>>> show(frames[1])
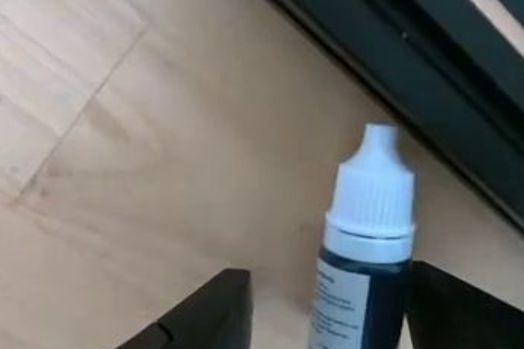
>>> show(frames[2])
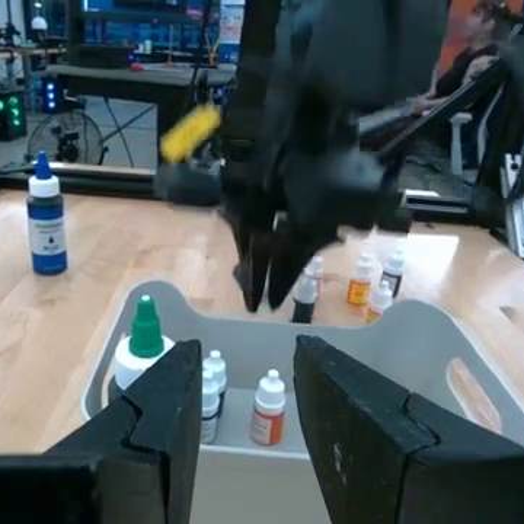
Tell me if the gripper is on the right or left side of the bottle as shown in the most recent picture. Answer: right
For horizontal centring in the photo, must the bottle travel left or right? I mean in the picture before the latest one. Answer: left
